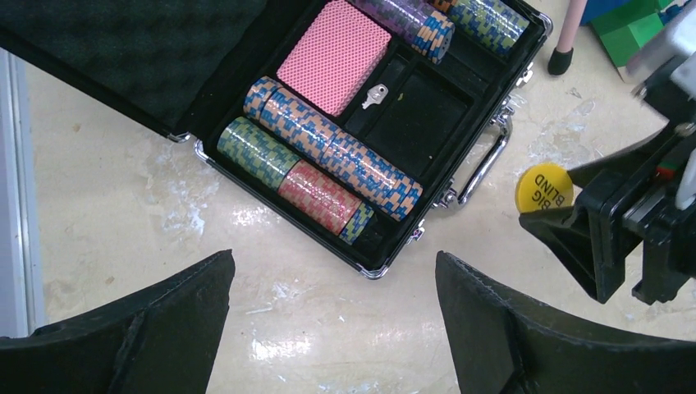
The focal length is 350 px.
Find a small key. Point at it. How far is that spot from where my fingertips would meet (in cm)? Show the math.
Where the fingertips would meet: at (334, 258), depth ≈ 14.8 cm
Small key: at (374, 95), depth ≈ 34.9 cm
Forward = object depth − fingertip depth = 34.9 − 14.8 = 20.1 cm
Right of the fingertips ≈ 2.9 cm
Down from the fingertips ≈ -12.8 cm
Straight-line distance = √(forward² + right² + down²) = √(20.1² + 2.9² + (-12.8)²) = 24.0 cm
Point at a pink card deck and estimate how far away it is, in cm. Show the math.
Location: (334, 53)
Edges: (304, 34), (366, 79)
Apparent size = √((366 − 304)² + (79 − 34)²) = 77 px
Physical size ≈ 7.1 cm
Distance = focal length × physical size ÷ apparent size = 350 × 7.1 ÷ 77 = 32.3 cm
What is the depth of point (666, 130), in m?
0.184
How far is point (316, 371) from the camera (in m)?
0.346
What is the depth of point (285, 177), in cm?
30.6
